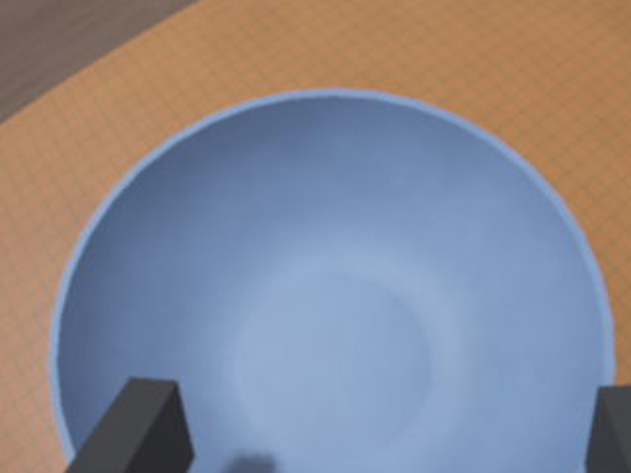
From this vantage point, how far off is the bowl at (341, 353)? Answer in centimeters. Digits only. 20.7
Distance between the point at (261, 254) and the point at (491, 36) please
Answer in centimeters. Digits only. 14.6
Find the distance between the point at (310, 368) and the bowl at (341, 353). Answer in centimeters. Digits only. 1.2
